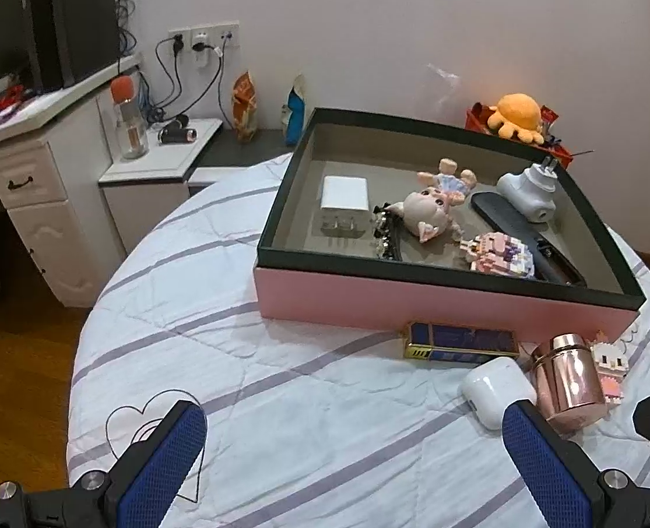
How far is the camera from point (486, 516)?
0.143m

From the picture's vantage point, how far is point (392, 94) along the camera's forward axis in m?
1.082

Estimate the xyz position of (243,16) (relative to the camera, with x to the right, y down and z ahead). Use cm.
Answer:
(-26.9, -79.4, 92.5)

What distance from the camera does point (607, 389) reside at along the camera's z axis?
0.590ft

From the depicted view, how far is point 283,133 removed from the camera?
109.4cm

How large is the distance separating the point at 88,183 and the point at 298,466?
103.5 cm

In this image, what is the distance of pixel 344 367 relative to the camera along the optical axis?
212 mm

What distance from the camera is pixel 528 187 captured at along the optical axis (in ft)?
1.035

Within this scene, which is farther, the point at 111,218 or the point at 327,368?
the point at 111,218

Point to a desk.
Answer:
[12,126]

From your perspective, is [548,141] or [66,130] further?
[548,141]

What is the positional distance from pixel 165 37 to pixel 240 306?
119.0 cm

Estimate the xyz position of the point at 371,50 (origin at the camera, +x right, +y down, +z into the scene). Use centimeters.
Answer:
(13.3, -67.9, 98.9)

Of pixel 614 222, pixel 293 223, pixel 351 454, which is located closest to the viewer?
pixel 351 454

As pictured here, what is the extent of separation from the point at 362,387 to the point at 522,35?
1230 mm

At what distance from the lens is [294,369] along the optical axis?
20.9cm

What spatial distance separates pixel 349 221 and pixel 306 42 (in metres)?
0.967

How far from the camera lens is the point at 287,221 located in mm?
280
